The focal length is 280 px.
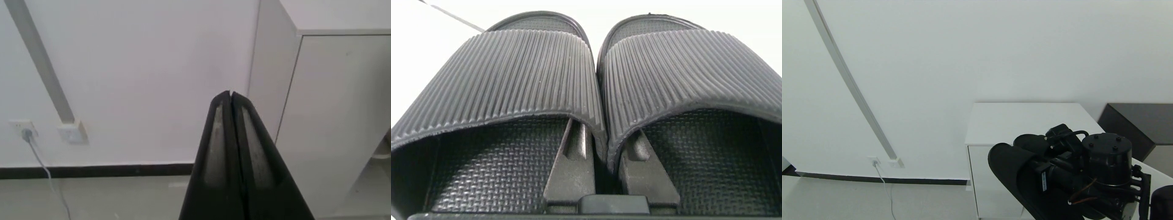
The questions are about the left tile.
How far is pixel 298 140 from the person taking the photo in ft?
1.959

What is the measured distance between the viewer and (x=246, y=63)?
0.823 m

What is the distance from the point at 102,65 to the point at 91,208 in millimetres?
604

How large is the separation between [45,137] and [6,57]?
347 millimetres

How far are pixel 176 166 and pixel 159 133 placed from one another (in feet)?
0.683

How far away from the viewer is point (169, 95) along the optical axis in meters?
0.909

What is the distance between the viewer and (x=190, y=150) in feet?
3.640

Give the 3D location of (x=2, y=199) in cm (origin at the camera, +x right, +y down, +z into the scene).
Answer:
(-77.5, 36.4, 115.3)

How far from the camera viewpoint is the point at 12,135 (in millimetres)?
1039

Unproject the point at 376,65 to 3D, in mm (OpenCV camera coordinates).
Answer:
(316, -78, 469)

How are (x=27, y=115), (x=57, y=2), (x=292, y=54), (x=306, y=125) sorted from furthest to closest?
(x=27, y=115), (x=57, y=2), (x=306, y=125), (x=292, y=54)

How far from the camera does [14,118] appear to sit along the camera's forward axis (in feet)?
3.213

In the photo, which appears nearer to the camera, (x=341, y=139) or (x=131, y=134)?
(x=341, y=139)

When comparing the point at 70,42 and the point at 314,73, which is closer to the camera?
the point at 314,73

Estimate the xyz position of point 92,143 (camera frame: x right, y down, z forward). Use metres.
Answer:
(-0.388, 0.129, 1.072)

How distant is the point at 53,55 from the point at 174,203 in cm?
68.6

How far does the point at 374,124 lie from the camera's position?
1.907 ft

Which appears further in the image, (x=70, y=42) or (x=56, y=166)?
(x=56, y=166)

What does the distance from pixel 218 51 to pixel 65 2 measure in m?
0.404

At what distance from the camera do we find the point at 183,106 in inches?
36.99

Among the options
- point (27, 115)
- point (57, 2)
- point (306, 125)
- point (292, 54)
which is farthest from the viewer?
point (27, 115)

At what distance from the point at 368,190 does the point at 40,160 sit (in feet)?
4.085

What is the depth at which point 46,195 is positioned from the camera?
3.805 ft
